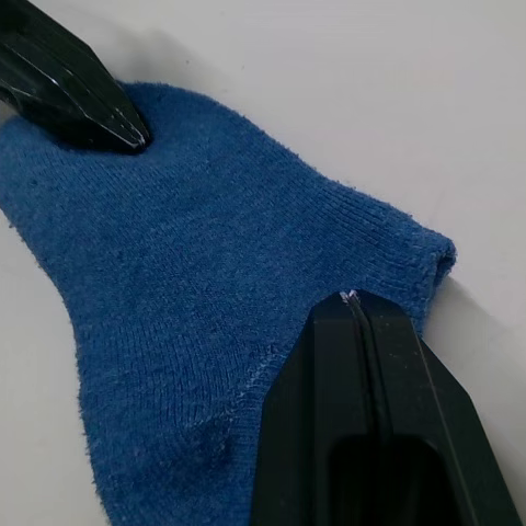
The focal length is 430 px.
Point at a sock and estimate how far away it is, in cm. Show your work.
Position in the image: (189, 252)
Endpoints: (76, 340), (411, 220)
Size in pixels = √((411 - 76)² + (340 - 220)²) = 356 px
Actual size ≈ 8.7 cm
Depth = focal length · actual size / size in pixels = 430 · 8.7 / 356 = 10.5 cm
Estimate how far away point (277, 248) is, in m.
0.111
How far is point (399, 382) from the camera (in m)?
0.064
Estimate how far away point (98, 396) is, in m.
0.092
